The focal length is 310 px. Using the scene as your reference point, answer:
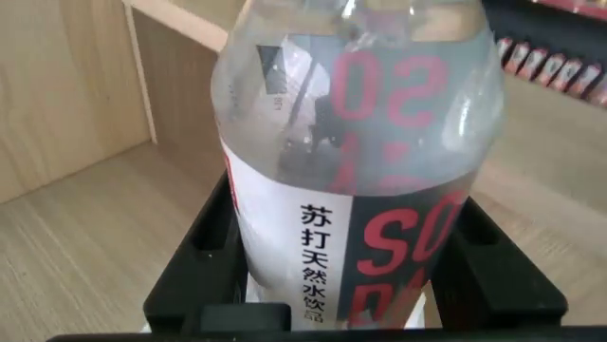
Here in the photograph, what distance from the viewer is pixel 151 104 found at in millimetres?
474

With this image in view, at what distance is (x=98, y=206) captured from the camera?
0.411m

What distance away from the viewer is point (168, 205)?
0.428m

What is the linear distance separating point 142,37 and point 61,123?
0.515ft

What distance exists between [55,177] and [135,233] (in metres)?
0.157

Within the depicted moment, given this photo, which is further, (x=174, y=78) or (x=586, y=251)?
(x=174, y=78)

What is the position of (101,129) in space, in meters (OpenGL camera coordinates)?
(-0.291, 0.056, -0.449)

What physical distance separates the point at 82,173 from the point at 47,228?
0.319 ft

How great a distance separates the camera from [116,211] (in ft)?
1.346

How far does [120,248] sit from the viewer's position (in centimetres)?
37.3

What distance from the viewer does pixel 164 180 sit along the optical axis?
45.9 cm

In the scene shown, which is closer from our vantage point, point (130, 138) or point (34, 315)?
point (34, 315)

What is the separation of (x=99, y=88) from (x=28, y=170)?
14.0 centimetres

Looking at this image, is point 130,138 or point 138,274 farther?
point 130,138

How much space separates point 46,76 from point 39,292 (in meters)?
0.246

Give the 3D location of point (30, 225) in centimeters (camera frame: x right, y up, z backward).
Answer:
(-33.4, -7.1, -37.9)

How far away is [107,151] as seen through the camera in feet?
1.547

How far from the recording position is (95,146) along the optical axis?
0.454 m

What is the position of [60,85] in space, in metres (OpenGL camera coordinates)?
(-0.299, 0.103, -0.381)

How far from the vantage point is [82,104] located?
411mm

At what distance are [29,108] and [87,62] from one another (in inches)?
3.42
